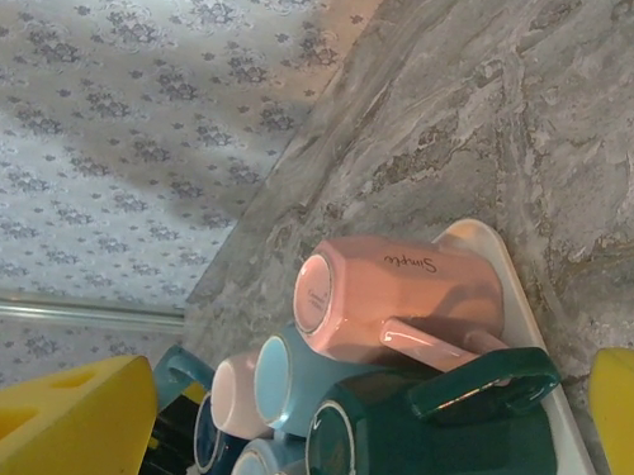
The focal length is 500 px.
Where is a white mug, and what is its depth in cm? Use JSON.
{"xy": [233, 413], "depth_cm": 37.4}
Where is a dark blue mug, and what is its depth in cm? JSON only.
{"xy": [217, 449], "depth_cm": 42.6}
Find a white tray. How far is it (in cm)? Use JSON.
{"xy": [468, 233], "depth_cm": 34.2}
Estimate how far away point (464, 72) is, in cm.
39.8
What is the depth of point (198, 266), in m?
0.88
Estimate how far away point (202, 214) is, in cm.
77.6
